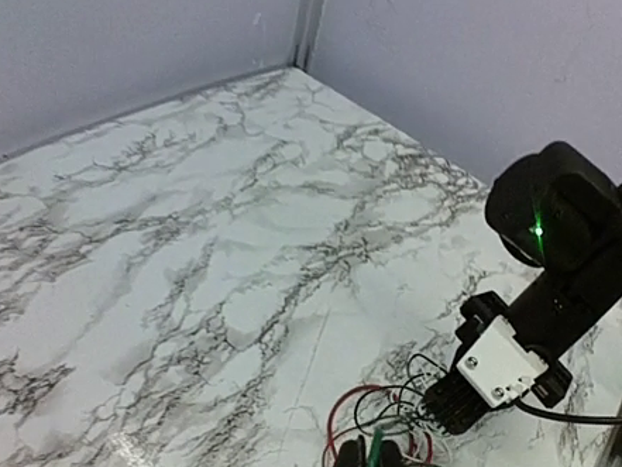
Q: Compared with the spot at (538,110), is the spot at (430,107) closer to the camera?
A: No
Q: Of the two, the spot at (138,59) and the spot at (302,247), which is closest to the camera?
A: I'd say the spot at (302,247).
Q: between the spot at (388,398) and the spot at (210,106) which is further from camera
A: The spot at (210,106) is deeper.
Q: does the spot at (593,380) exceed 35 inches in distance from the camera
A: No
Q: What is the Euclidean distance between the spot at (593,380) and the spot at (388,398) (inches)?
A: Straight line: 8.9 inches.
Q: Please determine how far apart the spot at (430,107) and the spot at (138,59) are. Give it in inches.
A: Estimated: 17.8 inches.
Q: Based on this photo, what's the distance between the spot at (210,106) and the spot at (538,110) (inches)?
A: 18.6 inches or so.
